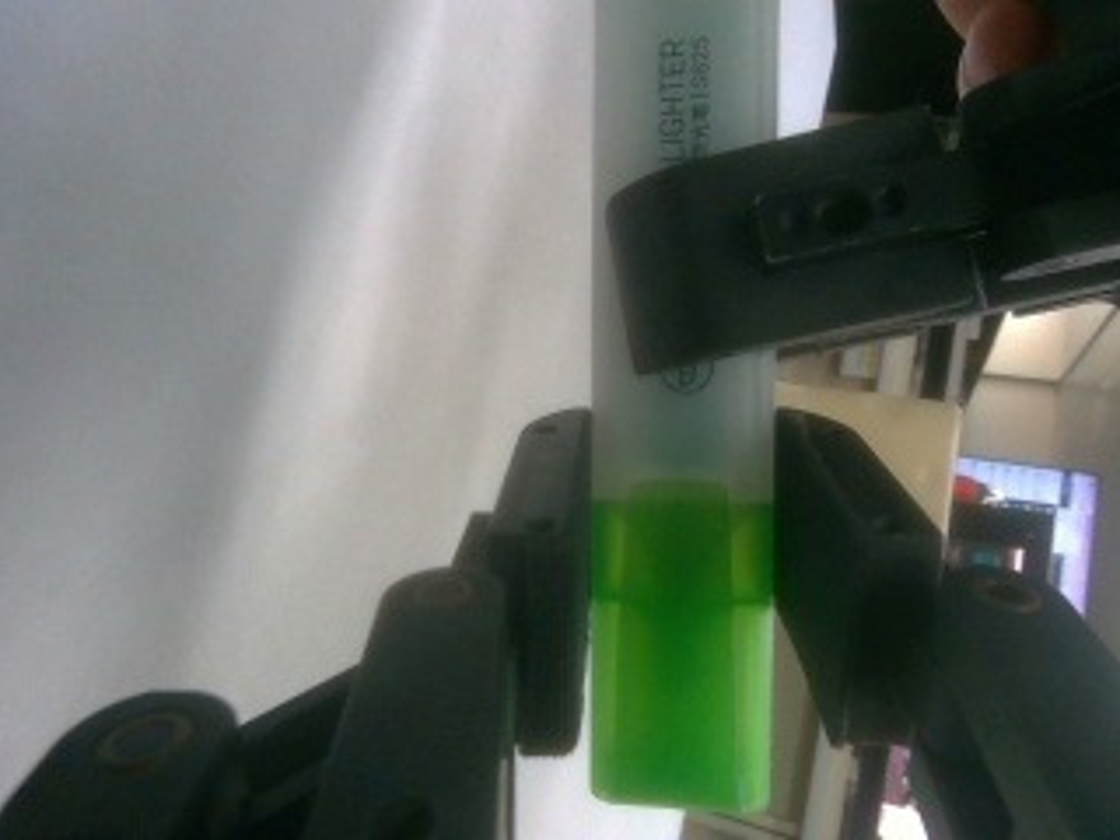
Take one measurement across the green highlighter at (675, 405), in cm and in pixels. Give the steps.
True size ~ 1.9 cm
Edges: (596, 405), (771, 406)
Size in the image = sqrt((771 - 596)**2 + (406 - 405)**2) = 175 px
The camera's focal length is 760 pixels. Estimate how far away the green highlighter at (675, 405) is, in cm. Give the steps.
Depth = focal length * true size / size in the image = 760 * 1.9 / 175 = 8.3 cm
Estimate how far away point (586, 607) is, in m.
0.08
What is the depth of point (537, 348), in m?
0.20
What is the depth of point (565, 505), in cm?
7.4
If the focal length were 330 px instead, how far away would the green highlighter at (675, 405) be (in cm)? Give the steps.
Depth = focal length * true size / size in the image = 330 * 1.9 / 175 = 3.6 cm
